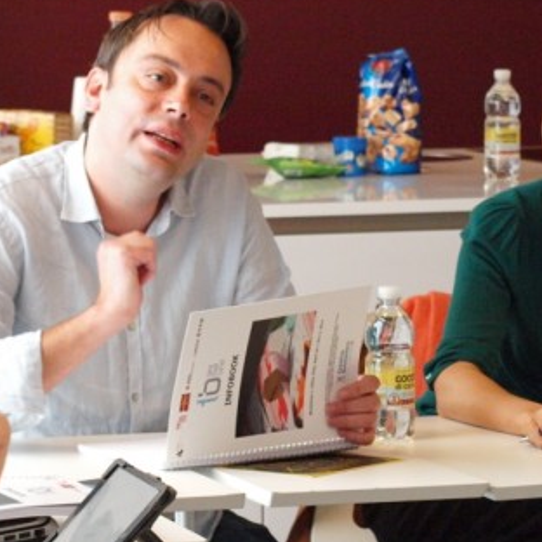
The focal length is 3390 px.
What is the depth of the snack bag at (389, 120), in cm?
878.2
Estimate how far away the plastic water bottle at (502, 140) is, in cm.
830.7
